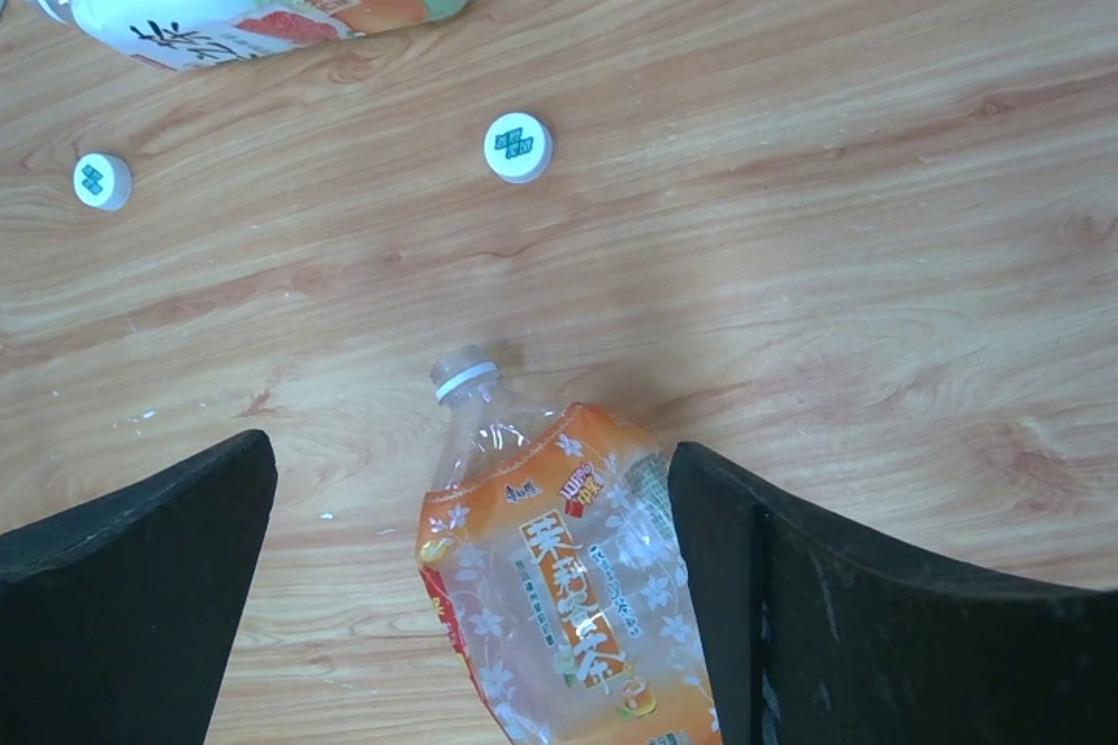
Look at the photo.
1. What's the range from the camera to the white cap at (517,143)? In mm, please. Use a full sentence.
The camera sees the white cap at (517,143) at a depth of 300 mm.
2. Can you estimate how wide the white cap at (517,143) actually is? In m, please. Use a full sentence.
The width of the white cap at (517,143) is 0.031 m.
